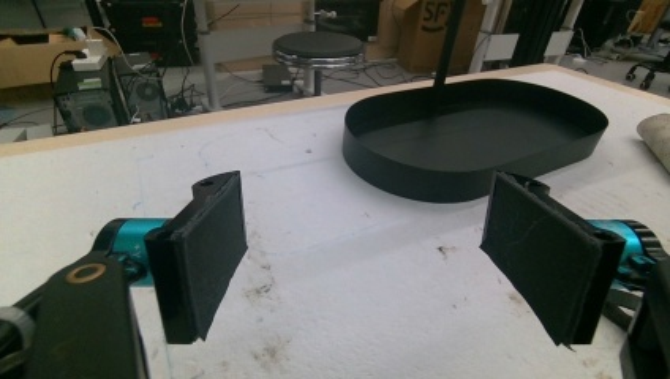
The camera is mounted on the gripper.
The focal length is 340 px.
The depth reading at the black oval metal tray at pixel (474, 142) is thirty-six centimetres.
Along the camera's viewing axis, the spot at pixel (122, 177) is twenty-eight centimetres out.
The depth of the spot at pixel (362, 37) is two hundred sixty-nine centimetres.
